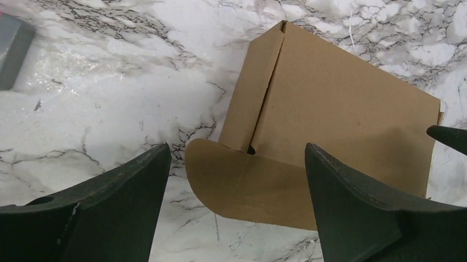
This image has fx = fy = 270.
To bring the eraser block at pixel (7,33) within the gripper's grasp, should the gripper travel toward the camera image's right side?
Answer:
no
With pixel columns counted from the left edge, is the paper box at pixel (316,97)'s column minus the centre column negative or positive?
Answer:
positive
